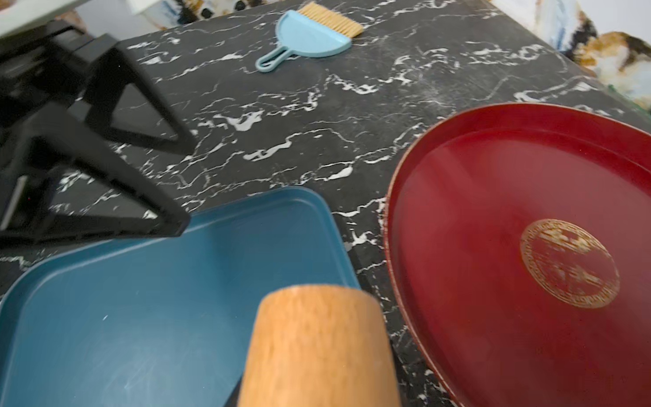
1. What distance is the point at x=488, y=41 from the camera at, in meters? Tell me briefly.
The point at x=488, y=41 sits 0.411 meters from the camera.
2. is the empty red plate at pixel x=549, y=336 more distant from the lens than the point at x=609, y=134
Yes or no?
No
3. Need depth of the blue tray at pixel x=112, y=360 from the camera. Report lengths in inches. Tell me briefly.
From the viewpoint of this photo, the blue tray at pixel x=112, y=360 is 8.5 inches away.
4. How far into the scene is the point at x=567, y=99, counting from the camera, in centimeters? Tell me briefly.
In this image, the depth of the point at x=567, y=99 is roughly 35.0 centimeters.
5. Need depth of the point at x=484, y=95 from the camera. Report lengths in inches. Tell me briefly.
Measured from the camera, the point at x=484, y=95 is 14.0 inches away.
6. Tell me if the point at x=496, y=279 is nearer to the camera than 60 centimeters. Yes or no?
Yes
